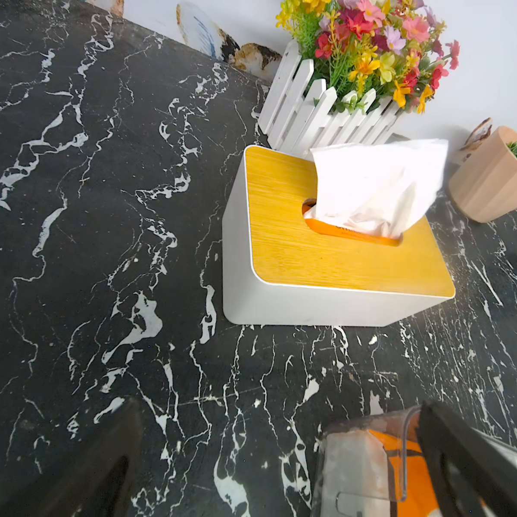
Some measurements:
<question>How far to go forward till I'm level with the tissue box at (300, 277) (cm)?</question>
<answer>11.7</answer>
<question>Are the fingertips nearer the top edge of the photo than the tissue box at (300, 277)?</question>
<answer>no</answer>
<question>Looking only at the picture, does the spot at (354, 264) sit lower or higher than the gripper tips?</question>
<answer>higher</answer>
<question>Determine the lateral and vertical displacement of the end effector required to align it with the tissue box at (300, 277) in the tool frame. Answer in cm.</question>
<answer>right: 1.2; down: 2.1</answer>
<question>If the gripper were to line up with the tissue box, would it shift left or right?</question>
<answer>right</answer>
